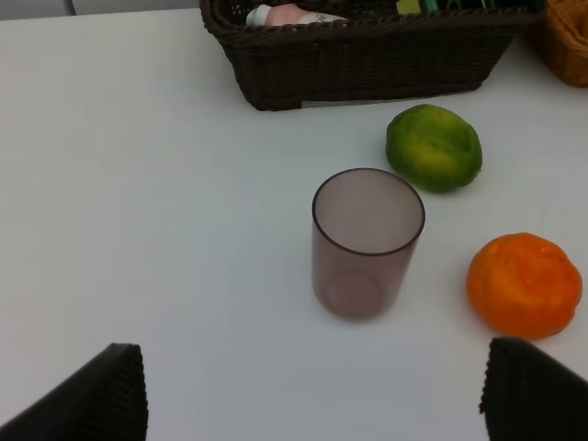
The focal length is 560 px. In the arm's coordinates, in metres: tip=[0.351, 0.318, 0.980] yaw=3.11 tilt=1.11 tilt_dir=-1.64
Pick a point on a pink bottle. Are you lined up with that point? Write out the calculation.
Pink bottle: pixel (285, 14)
Going straight down, the gripper lands: below the picture
Gap right in the picture ~ 0.000 m
Gap up in the picture ~ 0.421 m
Picture right, in the arm's axes = (cos(yaw), sin(yaw)) = (cos(3.11), sin(3.11)) = (-1.000, 0.032)
Picture up, in the arm's axes = (-sin(yaw), cos(yaw)) = (-0.032, -1.000)
Move = gap right * picture right + gap up * picture up = 0.000 * (-1.000, 0.032) + 0.421 * (-0.032, -1.000) = (-0.013, -0.421) m
New position = tip + move = (0.351, 0.318) + (-0.013, -0.421) = (0.338, -0.103) m
Distance to move = sqrt((-0.013)**2 + (-0.421)**2) = 0.421 m
Lined up (within 0.02 m)? 0.421 >= 0.02, so no
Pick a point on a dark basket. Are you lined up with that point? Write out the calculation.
Dark basket: pixel (382, 54)
Going straight down, the gripper lands: below the picture
Gap right in the picture ~ 0.082 m
Gap up in the picture ~ 0.357 m
Picture right, in the arm's axes = (cos(yaw), sin(yaw)) = (cos(3.11), sin(3.11)) = (-1.000, 0.032)
Picture up, in the arm's axes = (-sin(yaw), cos(yaw)) = (-0.032, -1.000)
Move = gap right * picture right + gap up * picture up = 0.082 * (-1.000, 0.032) + 0.357 * (-0.032, -1.000) = (-0.093, -0.354) m
New position = tip + move = (0.351, 0.318) + (-0.093, -0.354) = (0.258, -0.036) m
Distance to move = sqrt((-0.093)**2 + (-0.354)**2) = 0.366 m
Lined up (within 0.02 m)? 0.366 >= 0.02, so no
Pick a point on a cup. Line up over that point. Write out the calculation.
Cup: pixel (368, 211)
Going straight down, the gripper lands: below the picture
Gap right in the picture ~ 0.056 m
Gap up in the picture ~ 0.181 m
Picture right, in the arm's axes = (cos(yaw), sin(yaw)) = (cos(3.11), sin(3.11)) = (-1.000, 0.032)
Picture up, in the arm's axes = (-sin(yaw), cos(yaw)) = (-0.032, -1.000)
Move = gap right * picture right + gap up * picture up = 0.056 * (-1.000, 0.032) + 0.181 * (-0.032, -1.000) = (-0.062, -0.179) m
New position = tip + move = (0.351, 0.318) + (-0.062, -0.179) = (0.289, 0.139) m
Distance to move = sqrt((-0.062)**2 + (-0.179)**2) = 0.189 m
Lined up before the move (within 0.02 m)? 0.189 >= 0.02, so no
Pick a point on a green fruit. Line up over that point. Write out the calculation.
Green fruit: pixel (434, 149)
Going straight down, the gripper lands: below the picture
Gap right in the picture ~ 0.118 m
Gap up in the picture ~ 0.266 m
Picture right, in the arm's axes = (cos(yaw), sin(yaw)) = (cos(3.11), sin(3.11)) = (-1.000, 0.032)
Picture up, in the arm's axes = (-sin(yaw), cos(yaw)) = (-0.032, -1.000)
Move = gap right * picture right + gap up * picture up = 0.118 * (-1.000, 0.032) + 0.266 * (-0.032, -1.000) = (-0.127, -0.262) m
New position = tip + move = (0.351, 0.318) + (-0.127, -0.262) = (0.224, 0.056) m
Distance to move = sqrt((-0.127)**2 + (-0.262)**2) = 0.291 m
Lined up before the move (within 0.02 m)? 0.291 >= 0.02, so no
